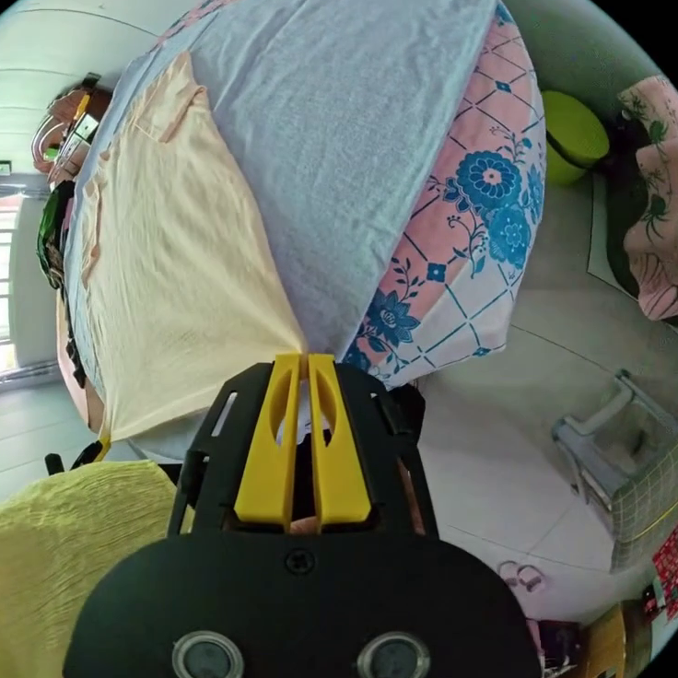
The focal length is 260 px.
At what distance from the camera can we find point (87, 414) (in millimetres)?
1512

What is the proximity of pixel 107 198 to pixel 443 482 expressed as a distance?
159.9cm

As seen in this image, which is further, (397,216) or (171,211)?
(171,211)

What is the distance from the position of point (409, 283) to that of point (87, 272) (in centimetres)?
77.6

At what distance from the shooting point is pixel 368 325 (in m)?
0.205

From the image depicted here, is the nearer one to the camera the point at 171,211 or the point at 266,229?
the point at 266,229

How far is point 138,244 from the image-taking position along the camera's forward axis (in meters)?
0.335

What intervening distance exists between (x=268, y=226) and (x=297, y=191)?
0.043 metres

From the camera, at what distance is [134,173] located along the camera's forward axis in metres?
0.346

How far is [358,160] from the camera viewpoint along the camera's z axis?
19.3cm

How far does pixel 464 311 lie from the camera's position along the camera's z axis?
0.184m

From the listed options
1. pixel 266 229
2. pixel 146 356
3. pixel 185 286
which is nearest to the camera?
pixel 266 229

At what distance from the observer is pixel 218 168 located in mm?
248

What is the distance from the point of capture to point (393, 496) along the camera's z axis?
0.060 m

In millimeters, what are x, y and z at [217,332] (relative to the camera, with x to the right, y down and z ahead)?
(-135, -10, 269)

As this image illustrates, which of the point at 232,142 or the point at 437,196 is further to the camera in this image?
the point at 232,142

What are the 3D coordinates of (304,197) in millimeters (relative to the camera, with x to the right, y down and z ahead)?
(-28, -129, 215)

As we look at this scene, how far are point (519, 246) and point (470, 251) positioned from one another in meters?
0.044

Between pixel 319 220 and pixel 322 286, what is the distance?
0.058 m

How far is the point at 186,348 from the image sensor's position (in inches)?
11.65

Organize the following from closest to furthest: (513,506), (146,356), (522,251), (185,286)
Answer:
1. (522,251)
2. (185,286)
3. (146,356)
4. (513,506)

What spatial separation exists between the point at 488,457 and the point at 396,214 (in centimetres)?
115.3

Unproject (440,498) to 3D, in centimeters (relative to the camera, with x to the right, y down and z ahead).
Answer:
(52.3, 76.1, 106.1)
